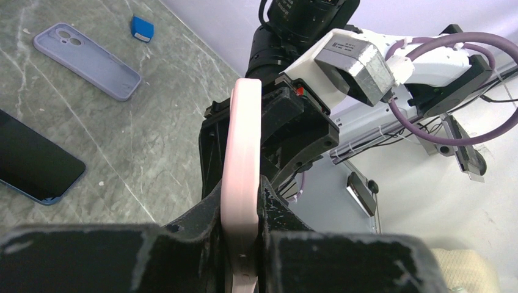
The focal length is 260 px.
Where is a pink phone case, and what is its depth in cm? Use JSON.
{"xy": [241, 140], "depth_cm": 9.3}
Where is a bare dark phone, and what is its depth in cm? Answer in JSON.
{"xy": [33, 159], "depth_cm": 32.7}
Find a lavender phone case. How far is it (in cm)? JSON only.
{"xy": [88, 61], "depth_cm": 44.5}
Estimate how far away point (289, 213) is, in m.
0.089
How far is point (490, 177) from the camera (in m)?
1.074
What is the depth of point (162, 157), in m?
0.462
